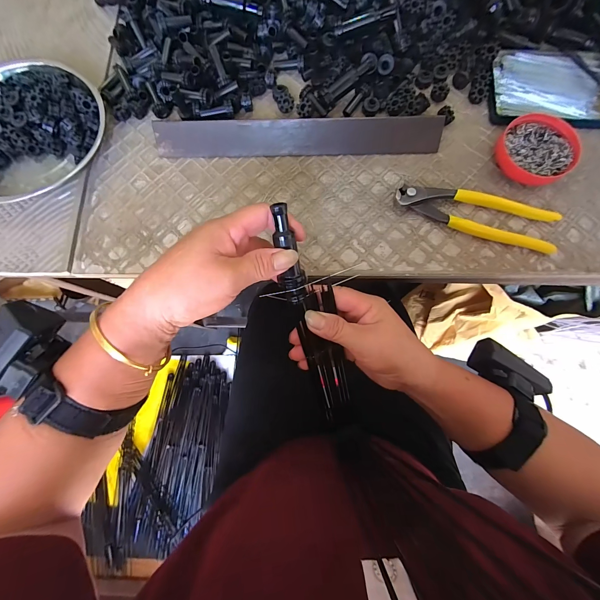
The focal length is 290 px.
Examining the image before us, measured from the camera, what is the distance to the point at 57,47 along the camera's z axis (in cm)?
38.0

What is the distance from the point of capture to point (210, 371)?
1.018m

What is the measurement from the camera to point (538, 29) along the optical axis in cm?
33.4

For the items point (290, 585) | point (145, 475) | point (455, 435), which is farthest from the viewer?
point (145, 475)

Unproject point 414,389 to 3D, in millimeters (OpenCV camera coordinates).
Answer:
(101, 79, 253)

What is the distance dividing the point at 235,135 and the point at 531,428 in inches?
15.76

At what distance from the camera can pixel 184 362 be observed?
1049 millimetres

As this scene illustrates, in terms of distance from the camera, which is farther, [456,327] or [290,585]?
[456,327]

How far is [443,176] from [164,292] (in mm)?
314

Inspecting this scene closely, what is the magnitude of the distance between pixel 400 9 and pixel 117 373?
469mm

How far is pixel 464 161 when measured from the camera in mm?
326

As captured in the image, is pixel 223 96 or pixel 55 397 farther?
pixel 223 96

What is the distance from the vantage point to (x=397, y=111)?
13.05 inches

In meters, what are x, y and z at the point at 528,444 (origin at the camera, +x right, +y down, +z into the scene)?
(0.186, 0.118, 0.234)

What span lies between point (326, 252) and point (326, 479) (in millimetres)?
216

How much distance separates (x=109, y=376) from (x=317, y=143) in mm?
304

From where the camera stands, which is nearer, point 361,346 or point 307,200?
point 361,346

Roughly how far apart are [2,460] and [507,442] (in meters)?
0.365

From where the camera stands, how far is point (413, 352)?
24.1cm

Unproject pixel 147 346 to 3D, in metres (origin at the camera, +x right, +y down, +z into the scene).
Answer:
(-0.108, 0.033, 0.204)

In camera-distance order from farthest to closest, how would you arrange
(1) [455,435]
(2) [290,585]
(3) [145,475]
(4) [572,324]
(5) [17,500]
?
1. (3) [145,475]
2. (4) [572,324]
3. (1) [455,435]
4. (5) [17,500]
5. (2) [290,585]

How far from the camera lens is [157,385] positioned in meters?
1.047

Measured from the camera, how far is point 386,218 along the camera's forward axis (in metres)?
0.312
